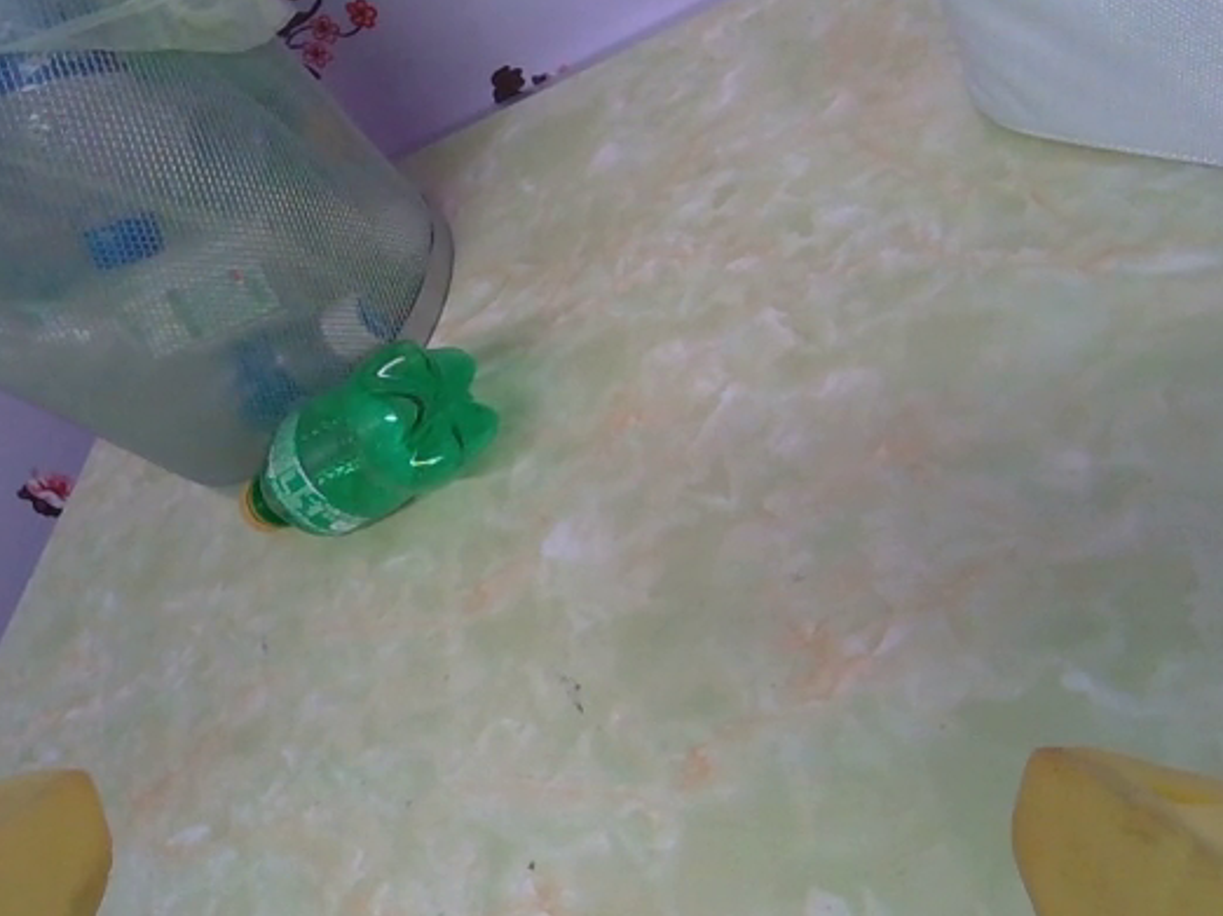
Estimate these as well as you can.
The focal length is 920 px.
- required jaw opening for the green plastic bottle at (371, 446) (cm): 5.8
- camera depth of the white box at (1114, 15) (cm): 24.7
